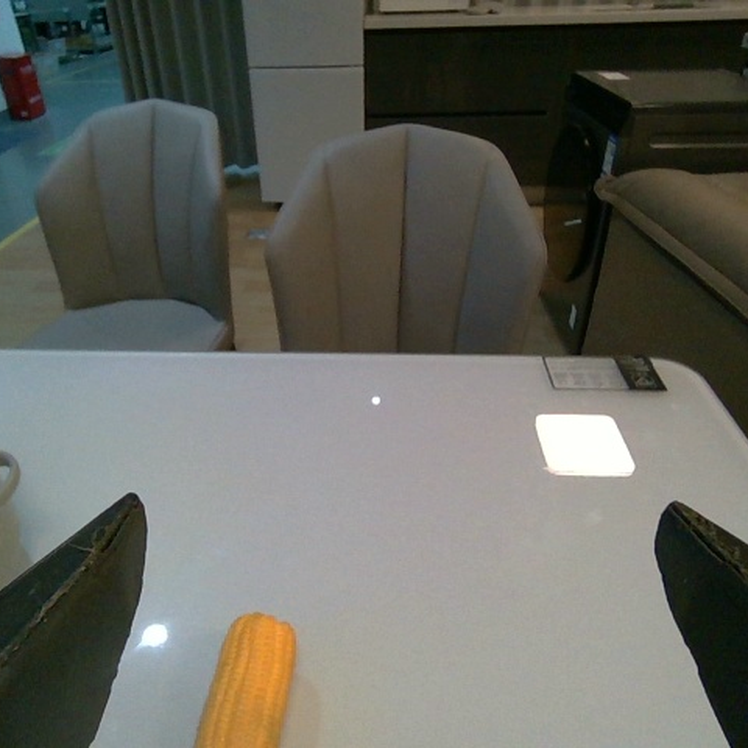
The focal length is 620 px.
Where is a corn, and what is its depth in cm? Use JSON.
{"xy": [248, 686], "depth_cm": 38.2}
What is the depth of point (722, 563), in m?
0.084
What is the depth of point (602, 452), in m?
0.663
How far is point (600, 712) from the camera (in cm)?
42.2
